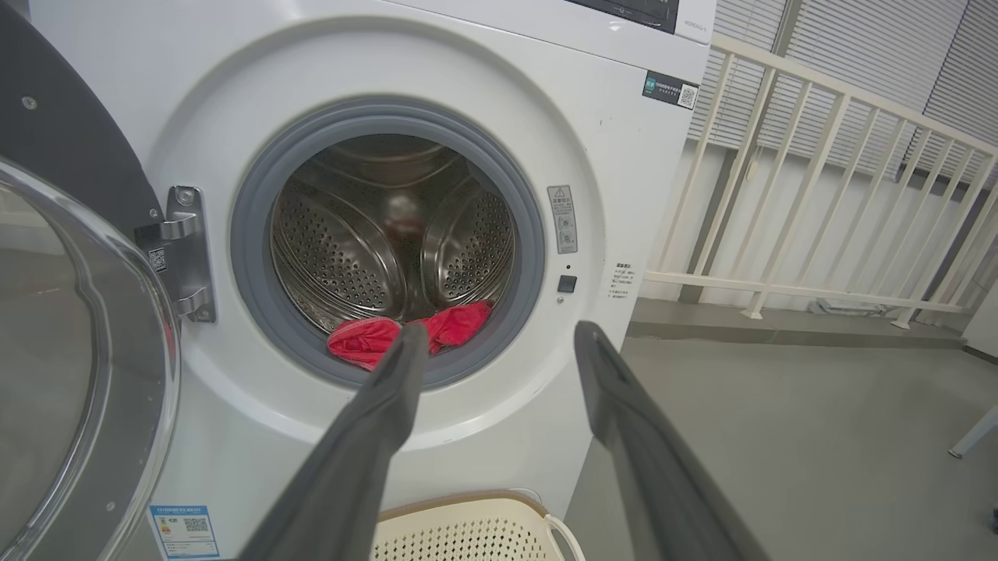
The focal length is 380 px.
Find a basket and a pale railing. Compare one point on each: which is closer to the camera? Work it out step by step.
Basket: pixel (483, 527), depth: about 52.8 cm
Pale railing: pixel (885, 293), depth: about 172.3 cm
Comparison: 52.8 < 172.3
Closer: basket
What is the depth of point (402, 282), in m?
0.766
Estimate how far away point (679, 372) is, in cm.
117.6
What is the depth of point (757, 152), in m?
1.379
